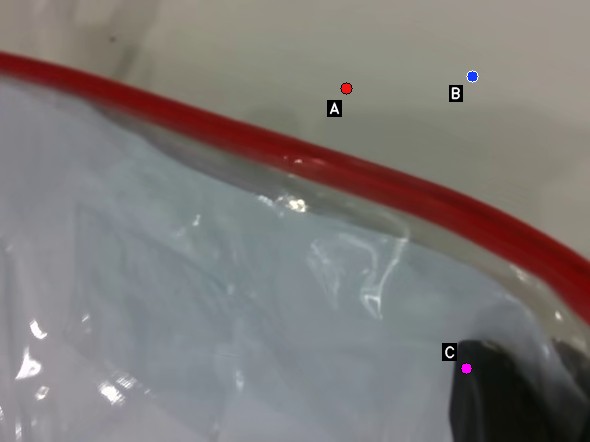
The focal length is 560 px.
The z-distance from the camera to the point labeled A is 23.1 centimetres.
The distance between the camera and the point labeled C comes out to 11.4 centimetres.
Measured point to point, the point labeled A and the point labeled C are 14.5 centimetres apart.
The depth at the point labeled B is 21.1 centimetres.
